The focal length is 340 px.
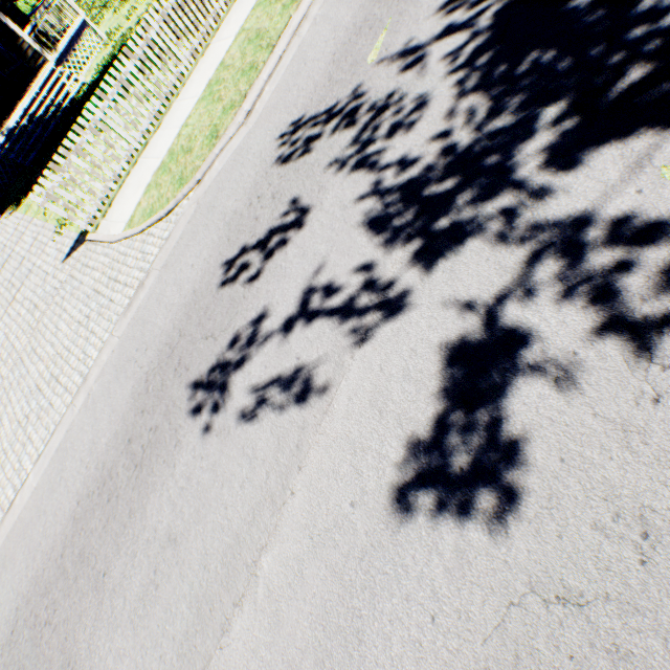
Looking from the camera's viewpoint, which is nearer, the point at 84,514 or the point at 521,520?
the point at 521,520

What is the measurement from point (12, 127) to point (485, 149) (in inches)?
757

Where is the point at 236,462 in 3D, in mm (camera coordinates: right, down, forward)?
(-1087, 1398, 3682)

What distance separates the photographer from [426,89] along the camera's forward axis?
14.0ft

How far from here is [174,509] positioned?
12.7 feet

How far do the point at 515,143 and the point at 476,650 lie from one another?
4.29m

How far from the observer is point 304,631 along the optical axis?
9.07 feet

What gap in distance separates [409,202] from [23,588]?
7.29 meters

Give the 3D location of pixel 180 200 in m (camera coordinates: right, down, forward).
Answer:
(-2.93, -2.56, 6.36)

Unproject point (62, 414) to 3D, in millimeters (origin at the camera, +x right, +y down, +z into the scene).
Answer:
(-4709, 1365, 5785)

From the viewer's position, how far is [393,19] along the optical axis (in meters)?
5.18

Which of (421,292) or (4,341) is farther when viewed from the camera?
(4,341)

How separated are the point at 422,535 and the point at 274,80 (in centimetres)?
766

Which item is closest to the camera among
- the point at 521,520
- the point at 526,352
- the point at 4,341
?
the point at 521,520

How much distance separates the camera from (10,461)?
6.00 metres

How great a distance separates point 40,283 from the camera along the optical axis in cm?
864

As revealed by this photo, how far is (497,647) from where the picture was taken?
2.18 m

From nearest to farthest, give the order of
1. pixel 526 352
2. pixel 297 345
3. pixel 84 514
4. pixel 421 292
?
pixel 526 352
pixel 421 292
pixel 297 345
pixel 84 514

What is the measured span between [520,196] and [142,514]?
5462 mm

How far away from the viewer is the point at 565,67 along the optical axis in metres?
3.42

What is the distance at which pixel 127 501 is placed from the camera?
4281mm

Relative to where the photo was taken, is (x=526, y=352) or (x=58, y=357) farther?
(x=58, y=357)

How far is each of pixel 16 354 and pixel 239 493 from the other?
7.77 meters
